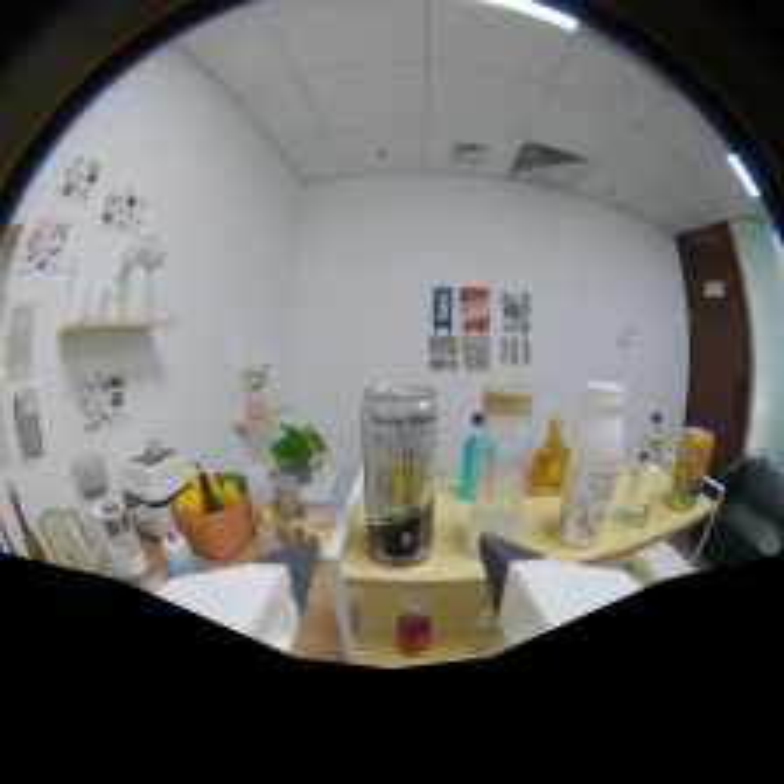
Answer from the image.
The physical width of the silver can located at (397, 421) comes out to 4.7 cm.
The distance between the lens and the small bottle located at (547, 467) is 32.2 cm.
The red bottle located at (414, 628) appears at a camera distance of 25.1 cm.
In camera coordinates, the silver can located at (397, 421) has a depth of 19.7 cm.
